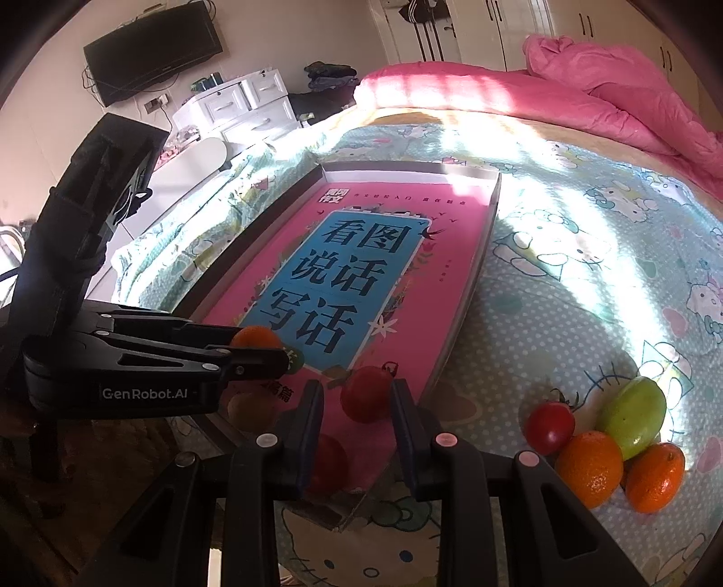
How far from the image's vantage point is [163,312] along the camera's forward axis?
157 mm

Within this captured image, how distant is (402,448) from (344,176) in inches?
12.52

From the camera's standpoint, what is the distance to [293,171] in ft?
1.209

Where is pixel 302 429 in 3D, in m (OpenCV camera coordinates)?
(-0.018, 0.036, 0.082)

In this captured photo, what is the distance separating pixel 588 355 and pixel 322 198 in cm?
30.8

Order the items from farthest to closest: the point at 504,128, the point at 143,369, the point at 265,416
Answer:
the point at 504,128 > the point at 265,416 > the point at 143,369

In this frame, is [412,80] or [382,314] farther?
[412,80]

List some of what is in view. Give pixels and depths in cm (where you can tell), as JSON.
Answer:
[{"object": "small tomato", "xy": [549, 426], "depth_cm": 10.8}, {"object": "soft cartoon-cat sheet", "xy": [588, 280], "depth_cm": 16.2}, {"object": "green fruit", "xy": [634, 417]}, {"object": "pink duvet", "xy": [588, 86]}]

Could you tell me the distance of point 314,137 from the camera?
1.540ft

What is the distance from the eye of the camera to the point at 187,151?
867mm

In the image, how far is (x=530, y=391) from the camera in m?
0.135

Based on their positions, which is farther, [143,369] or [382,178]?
[382,178]

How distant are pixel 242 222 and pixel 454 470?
0.388m

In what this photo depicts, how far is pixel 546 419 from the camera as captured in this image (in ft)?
0.363

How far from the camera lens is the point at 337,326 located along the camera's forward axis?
19.0 cm

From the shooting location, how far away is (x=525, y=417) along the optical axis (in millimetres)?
128

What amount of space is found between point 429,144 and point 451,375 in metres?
0.378

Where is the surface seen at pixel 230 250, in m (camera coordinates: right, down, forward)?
(-0.129, -0.066, 0.253)
